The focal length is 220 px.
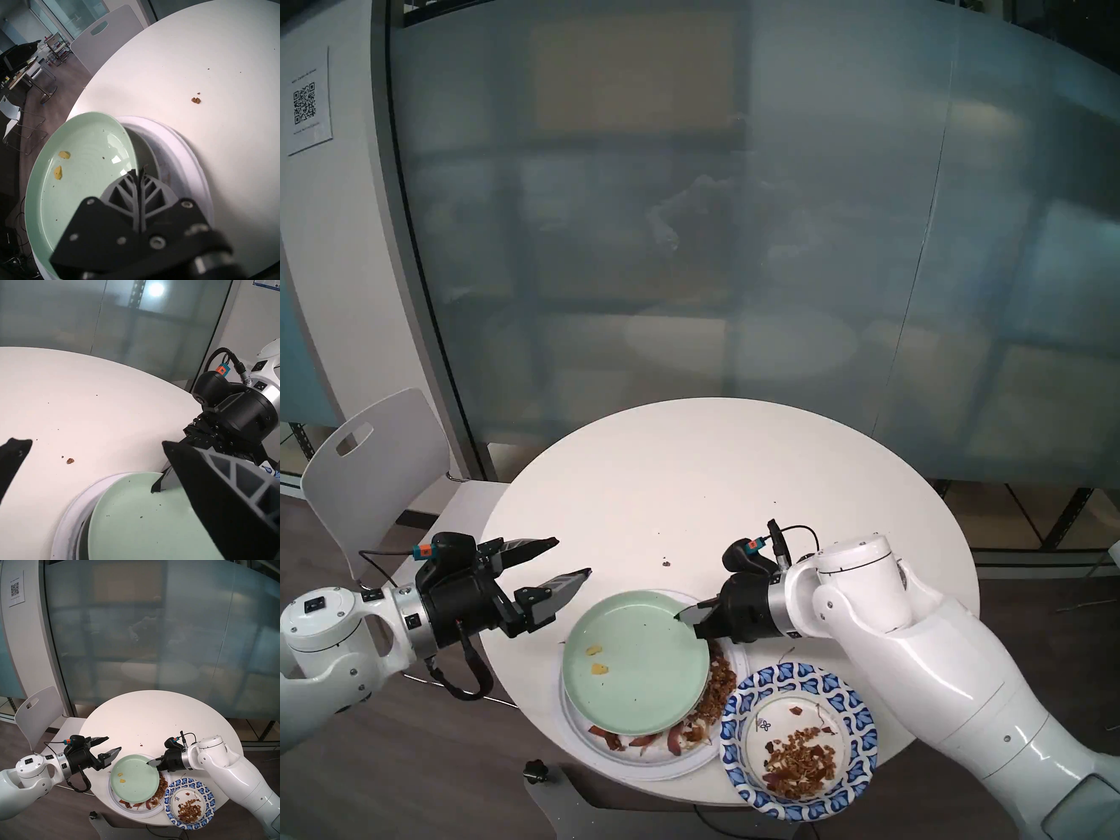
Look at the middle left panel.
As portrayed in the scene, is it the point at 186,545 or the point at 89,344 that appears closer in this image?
the point at 186,545

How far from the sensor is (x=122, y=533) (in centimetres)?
23.3

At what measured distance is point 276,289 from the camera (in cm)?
159.7

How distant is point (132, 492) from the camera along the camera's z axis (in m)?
0.27

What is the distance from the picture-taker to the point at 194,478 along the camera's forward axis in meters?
0.10

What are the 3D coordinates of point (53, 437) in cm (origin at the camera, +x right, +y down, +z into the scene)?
(-14.7, 3.3, 35.9)

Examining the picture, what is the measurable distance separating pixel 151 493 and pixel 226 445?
10.6 cm

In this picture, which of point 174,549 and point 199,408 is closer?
point 174,549

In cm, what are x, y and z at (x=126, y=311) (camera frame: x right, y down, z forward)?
(-5.8, -58.6, 109.9)

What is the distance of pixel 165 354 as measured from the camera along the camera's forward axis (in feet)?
5.26

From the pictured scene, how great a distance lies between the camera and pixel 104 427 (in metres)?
0.44

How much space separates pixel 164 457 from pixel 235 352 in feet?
6.19

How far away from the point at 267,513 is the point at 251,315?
215.6 cm

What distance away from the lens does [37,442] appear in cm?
33.3

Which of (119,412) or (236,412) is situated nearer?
(236,412)

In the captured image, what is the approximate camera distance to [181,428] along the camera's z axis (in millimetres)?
549

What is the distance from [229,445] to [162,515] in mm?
114

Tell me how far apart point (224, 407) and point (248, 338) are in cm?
194.5

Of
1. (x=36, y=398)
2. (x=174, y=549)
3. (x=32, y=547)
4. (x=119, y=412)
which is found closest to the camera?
(x=32, y=547)

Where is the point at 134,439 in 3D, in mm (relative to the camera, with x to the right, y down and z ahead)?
(-8, 40, 443)

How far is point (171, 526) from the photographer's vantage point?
26.7 centimetres

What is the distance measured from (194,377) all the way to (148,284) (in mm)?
1287

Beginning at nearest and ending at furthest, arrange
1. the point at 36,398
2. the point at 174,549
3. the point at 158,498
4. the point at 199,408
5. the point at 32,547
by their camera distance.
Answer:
the point at 32,547 < the point at 174,549 < the point at 158,498 < the point at 36,398 < the point at 199,408
